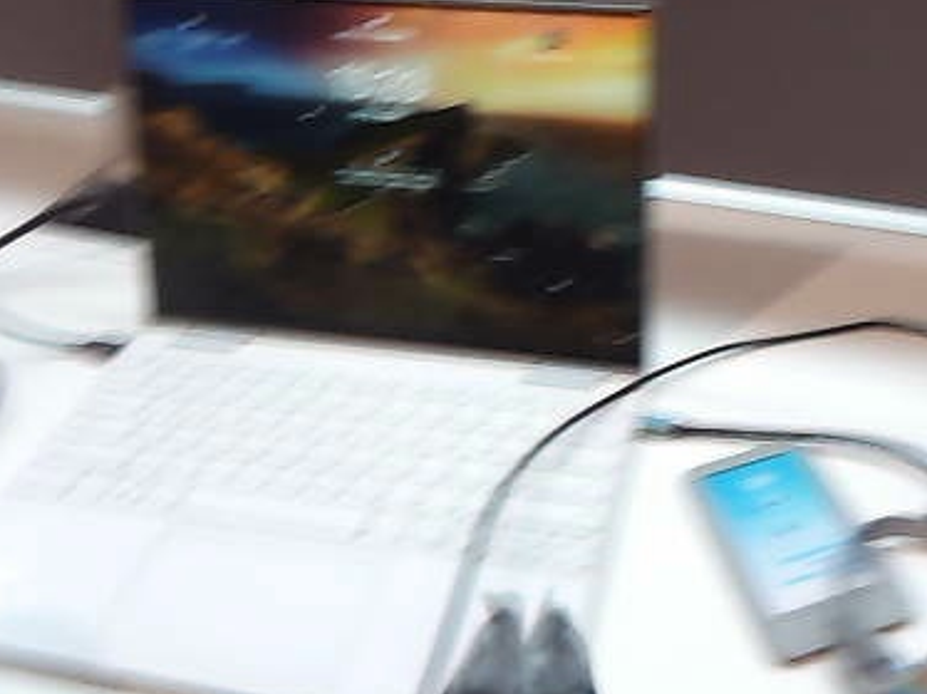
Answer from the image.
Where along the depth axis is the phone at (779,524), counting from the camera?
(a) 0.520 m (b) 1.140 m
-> a
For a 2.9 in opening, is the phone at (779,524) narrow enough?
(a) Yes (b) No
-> a
